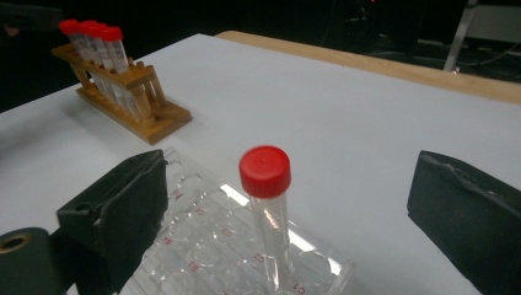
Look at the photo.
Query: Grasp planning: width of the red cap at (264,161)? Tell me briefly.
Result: Approximately 0.8 inches.
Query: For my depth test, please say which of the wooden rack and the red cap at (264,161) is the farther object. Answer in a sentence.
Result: The wooden rack is further away.
